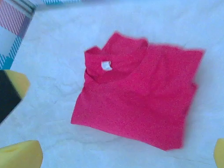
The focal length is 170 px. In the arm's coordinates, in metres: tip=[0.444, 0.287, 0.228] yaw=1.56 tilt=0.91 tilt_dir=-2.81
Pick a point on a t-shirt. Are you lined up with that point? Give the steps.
T-shirt: at (135, 97)
Going straight down, the gripper lands at: (181, 150)
Gap right in the image: about -0.058 m
Gap up in the image: about 0.084 m
Image right, in the arm's axes = (cos(yaw), sin(yaw)) = (cos(1.56), sin(1.56)) = (0.011, 1.000)
Image up, in the arm's axes = (-sin(yaw), cos(yaw)) = (-1.000, 0.011)
Move = gap right * image right + gap up * image up = -0.058 * (0.011, 1.000) + 0.084 * (-1.000, 0.011) = (-0.085, -0.057) m
Target = tip + move = (0.444, 0.287) + (-0.085, -0.057) = (0.359, 0.230) m
Length of the move = sqrt((-0.085)^2 + (-0.057)^2) = 0.102 m
Lined up (within 0.02 m)? 0.102 >= 0.02, so no
